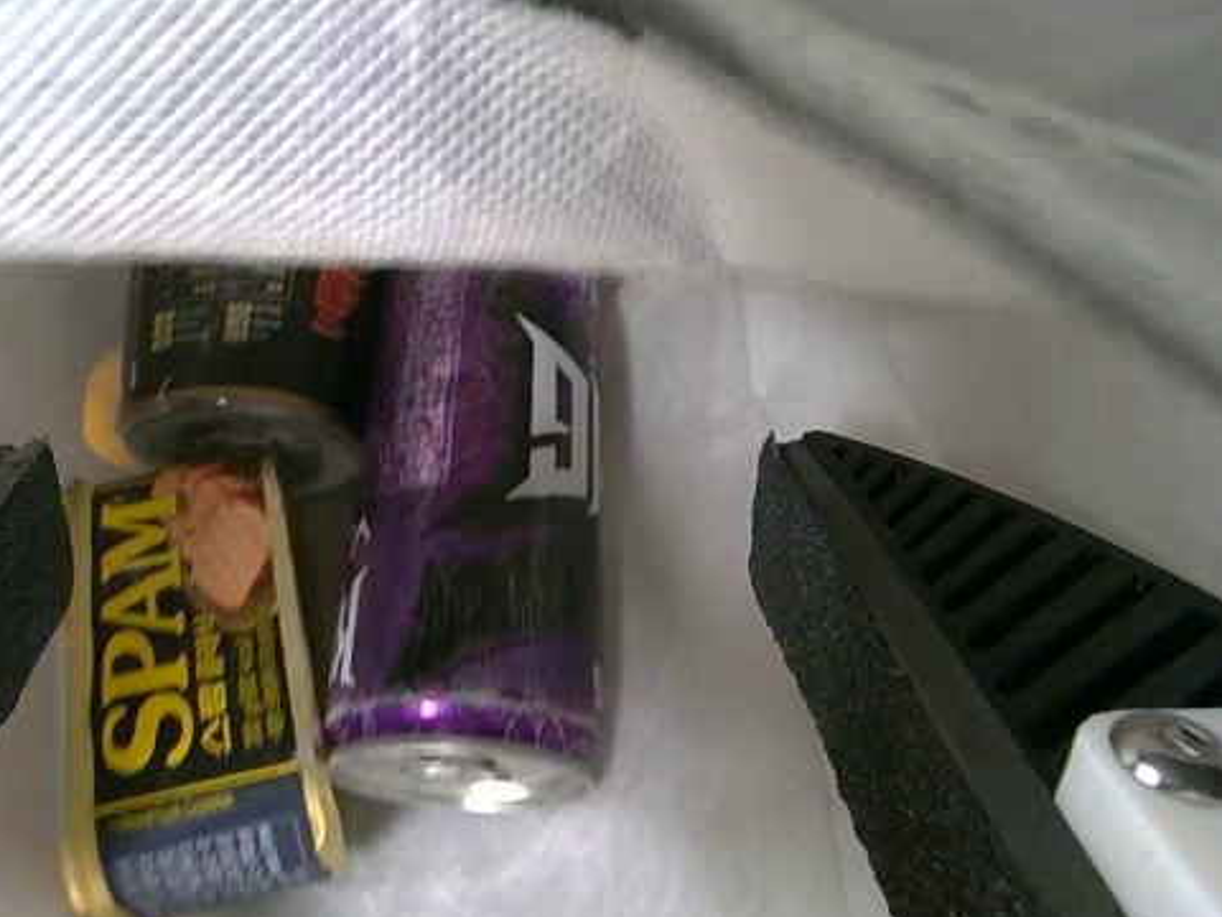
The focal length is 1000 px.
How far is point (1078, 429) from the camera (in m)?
0.257
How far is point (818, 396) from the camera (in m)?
0.276
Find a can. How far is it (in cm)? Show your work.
Pixel: (467, 625)
Opposite edges: (352, 541), (596, 541)
Apparent size = 596 - 352 = 244 px
Real size ≈ 5.3 cm
Distance = focal length × real size / apparent size = 1000 × 5.3 / 244 = 21.7 cm
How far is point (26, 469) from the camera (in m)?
0.106
